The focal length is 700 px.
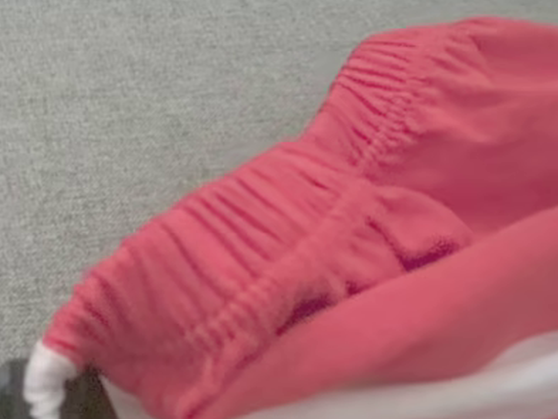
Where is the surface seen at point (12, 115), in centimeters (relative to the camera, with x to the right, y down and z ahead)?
(-7.2, -2.8, 18.7)

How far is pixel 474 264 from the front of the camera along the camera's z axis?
12.2 cm

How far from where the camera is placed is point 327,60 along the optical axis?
0.809 ft

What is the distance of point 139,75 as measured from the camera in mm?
214

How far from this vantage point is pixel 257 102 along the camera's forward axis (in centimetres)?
22.2

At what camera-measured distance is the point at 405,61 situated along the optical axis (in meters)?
0.177

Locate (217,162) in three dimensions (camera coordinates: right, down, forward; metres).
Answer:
(-0.017, -0.013, 0.200)

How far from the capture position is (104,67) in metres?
0.213

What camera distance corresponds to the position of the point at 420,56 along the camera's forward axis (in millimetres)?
180

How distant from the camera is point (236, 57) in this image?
0.770ft

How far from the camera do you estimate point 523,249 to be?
0.126 m

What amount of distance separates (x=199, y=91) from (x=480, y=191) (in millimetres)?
87

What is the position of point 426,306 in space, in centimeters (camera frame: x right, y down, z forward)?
(2.1, 1.5, 11.4)
